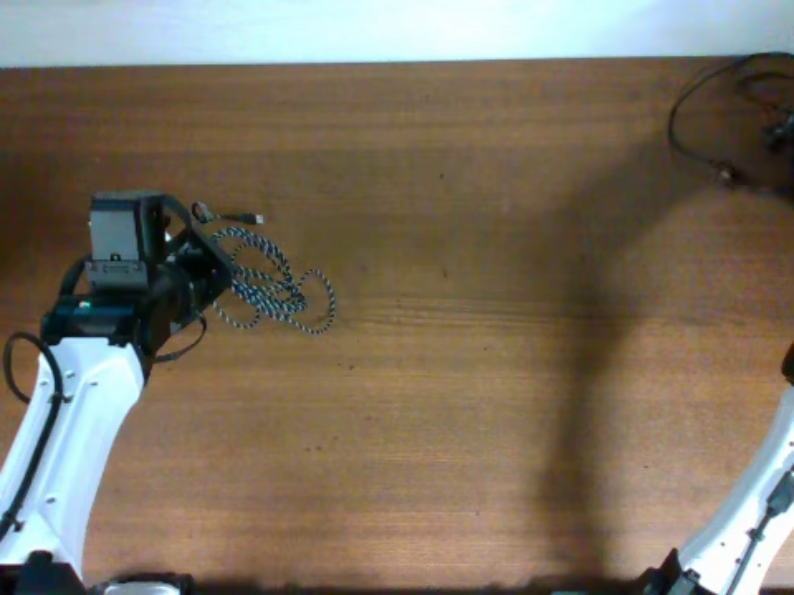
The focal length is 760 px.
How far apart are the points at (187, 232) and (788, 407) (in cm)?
56.8
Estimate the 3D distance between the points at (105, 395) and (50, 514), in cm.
9.9
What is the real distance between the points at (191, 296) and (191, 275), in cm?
2.2
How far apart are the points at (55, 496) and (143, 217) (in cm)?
25.5
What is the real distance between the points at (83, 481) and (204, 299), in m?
0.284
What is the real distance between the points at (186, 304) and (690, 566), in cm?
51.6
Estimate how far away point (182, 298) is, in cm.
69.3
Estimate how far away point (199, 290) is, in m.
0.727
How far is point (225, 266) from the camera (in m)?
0.731
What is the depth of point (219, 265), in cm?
73.2
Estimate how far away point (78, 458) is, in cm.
48.2
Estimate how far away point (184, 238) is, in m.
0.733
